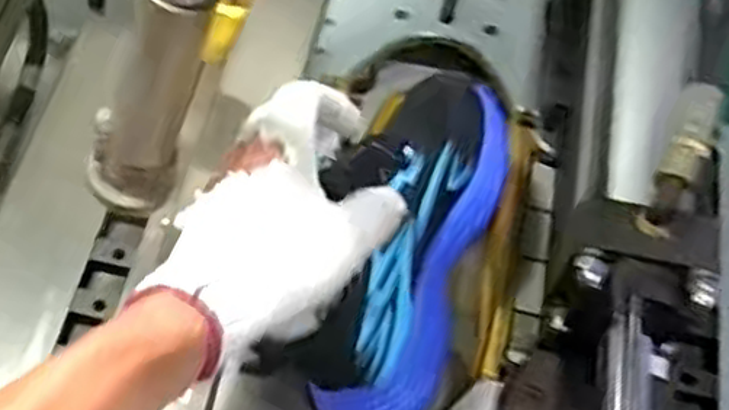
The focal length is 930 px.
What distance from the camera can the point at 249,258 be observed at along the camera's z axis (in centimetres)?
41.1

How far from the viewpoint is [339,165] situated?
480 millimetres

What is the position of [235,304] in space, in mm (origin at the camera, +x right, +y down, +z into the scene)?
(-56, 43, 398)

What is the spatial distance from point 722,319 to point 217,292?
0.344m

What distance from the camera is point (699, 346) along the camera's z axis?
0.604 m

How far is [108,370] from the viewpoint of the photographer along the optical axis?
368mm

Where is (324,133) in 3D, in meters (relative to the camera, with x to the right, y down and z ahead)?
(-0.022, -0.036, 0.481)

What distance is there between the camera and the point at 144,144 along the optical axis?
44.7 cm

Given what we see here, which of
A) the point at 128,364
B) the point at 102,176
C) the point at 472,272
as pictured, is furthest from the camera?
the point at 472,272

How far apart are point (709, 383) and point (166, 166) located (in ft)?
1.120

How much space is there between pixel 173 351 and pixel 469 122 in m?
0.252

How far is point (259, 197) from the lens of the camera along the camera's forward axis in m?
0.420

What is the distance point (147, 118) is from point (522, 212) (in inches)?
11.96

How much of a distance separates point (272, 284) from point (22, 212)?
0.872ft

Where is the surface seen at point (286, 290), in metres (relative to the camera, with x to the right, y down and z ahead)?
(-0.035, 0.037, 0.408)

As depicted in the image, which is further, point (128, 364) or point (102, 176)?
point (102, 176)

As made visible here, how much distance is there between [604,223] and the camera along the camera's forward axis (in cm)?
53.7

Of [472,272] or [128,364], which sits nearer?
[128,364]

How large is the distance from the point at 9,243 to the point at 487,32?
1.225 ft

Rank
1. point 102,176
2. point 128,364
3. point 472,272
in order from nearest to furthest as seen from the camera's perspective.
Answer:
point 128,364 < point 102,176 < point 472,272

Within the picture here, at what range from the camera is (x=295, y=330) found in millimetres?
457

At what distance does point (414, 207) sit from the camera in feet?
1.698
